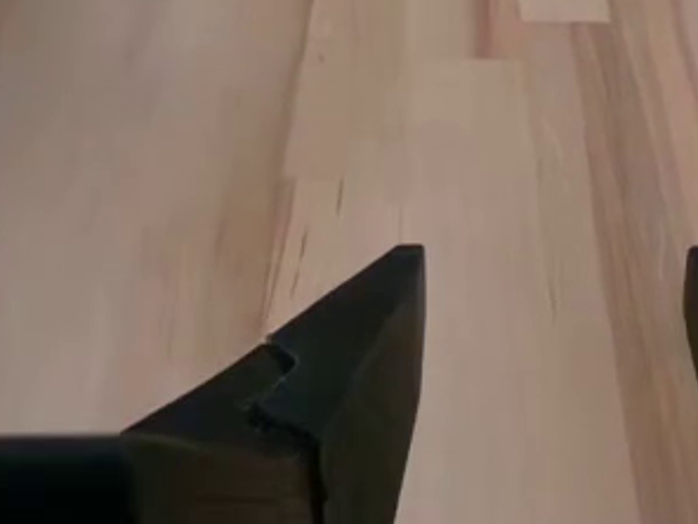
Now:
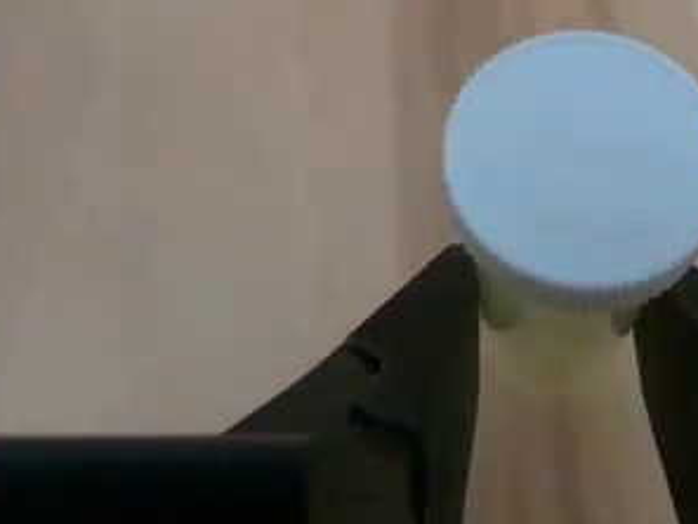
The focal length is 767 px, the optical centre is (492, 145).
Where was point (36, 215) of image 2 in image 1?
[379, 223]
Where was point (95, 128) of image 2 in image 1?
[409, 178]
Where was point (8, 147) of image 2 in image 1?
[357, 182]
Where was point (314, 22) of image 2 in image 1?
[537, 133]
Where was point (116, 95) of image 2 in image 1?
[420, 160]
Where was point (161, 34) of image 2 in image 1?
[444, 128]
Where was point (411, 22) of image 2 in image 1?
[597, 141]
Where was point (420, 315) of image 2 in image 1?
on the gripper
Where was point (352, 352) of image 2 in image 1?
on the gripper
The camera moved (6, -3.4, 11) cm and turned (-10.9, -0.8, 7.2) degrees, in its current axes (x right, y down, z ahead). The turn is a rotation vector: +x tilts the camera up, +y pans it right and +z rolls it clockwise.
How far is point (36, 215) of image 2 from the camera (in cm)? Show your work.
In image 1: (379, 223)
Lens distortion: small
With the camera's turn undone = (379, 223) rotated by (10.9, 0.8, -7.2) degrees = (392, 90)
Shift in x = 392 - 36 = 356 px
Pixels from centre = 392 - 492 = -100 px
Depth = (focal length * move right - pixels from centre * move ahead) / shift = (767 * 6 - (-100) * 11) / 356 = (4602 - (-1100)) / 356 = 5702 / 356 = 16.0 cm
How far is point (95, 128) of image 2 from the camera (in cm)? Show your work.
In image 1: (409, 178)
Lens distortion: small
With the camera's turn undone = (409, 178) rotated by (10.9, 0.8, -7.2) degrees = (415, 41)
Shift in x = 415 - 95 = 320 px
Pixels from centre = 415 - 492 = -77 px
Depth = (focal length * move right - pixels from centre * move ahead) / shift = (767 * 6 - (-77) * 11) / 320 = (4602 - (-847)) / 320 = 5449 / 320 = 17.0 cm
